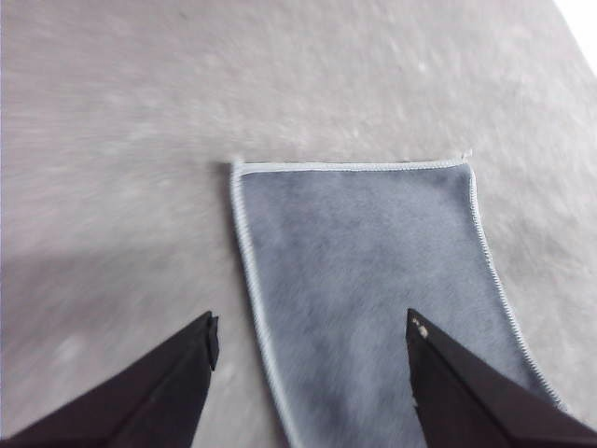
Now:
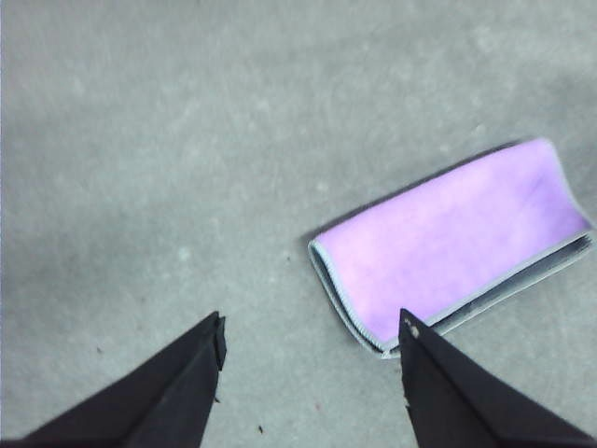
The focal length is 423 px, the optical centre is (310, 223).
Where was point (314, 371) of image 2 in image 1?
out of view
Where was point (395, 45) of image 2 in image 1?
[382, 142]
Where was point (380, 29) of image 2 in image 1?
[370, 122]
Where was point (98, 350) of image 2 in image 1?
out of view
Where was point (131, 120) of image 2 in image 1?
[47, 124]
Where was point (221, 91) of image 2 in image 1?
[187, 127]
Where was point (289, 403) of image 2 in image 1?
out of view
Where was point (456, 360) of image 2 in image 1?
on the gripper
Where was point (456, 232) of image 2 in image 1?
hidden
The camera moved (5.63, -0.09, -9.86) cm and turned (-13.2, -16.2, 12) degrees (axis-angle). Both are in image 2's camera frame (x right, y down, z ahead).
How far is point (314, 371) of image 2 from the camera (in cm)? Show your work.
In image 1: out of view, so can't triangulate
Depth by eye ≈ 32.6 cm
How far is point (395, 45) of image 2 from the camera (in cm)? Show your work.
In image 1: (382, 142)
Lens distortion: small
Corrected for the turn = (382, 142) rotated by (13.2, 16.2, -12) degrees = (493, -9)
Disparity in x = 493 − 395 = 98 px
Pixels from centre = 493 − 310 = 183 px
Depth = (focal length × move right − pixels from centre × move ahead) ÷ disparity = (423 × 5.63 − 183 × (-9.86)) ÷ 98 = (2381.49 − (-1804.38)) ÷ 98 = 4185.87 ÷ 98 = 42.7 cm
